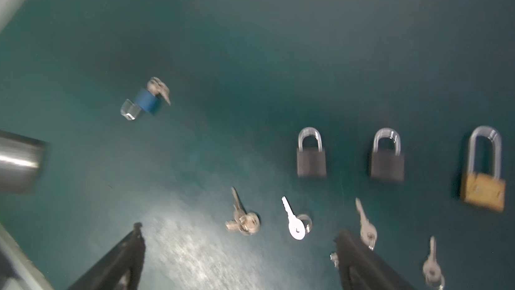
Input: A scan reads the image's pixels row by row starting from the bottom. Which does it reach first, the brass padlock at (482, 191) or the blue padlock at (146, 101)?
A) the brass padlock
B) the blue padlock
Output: A) the brass padlock
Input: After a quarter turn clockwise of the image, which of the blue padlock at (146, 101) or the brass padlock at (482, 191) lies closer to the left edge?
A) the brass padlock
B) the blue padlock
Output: A) the brass padlock
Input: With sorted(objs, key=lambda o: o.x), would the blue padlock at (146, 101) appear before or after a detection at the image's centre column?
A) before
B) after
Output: A) before
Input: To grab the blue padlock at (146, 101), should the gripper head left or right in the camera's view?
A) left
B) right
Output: A) left
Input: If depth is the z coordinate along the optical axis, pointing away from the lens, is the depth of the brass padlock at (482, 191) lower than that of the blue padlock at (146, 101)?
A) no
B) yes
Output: B) yes
